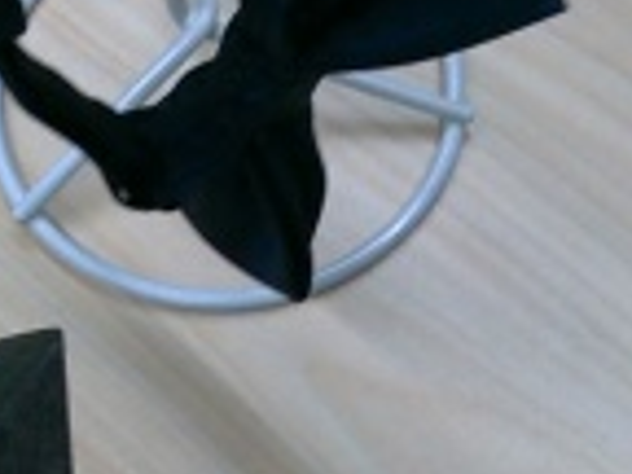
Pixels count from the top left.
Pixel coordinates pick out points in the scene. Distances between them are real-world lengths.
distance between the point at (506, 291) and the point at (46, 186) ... 12.5 cm
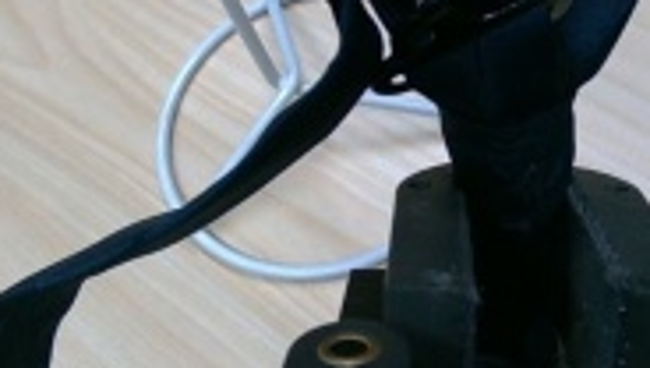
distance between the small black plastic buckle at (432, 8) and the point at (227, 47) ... 27.9 cm
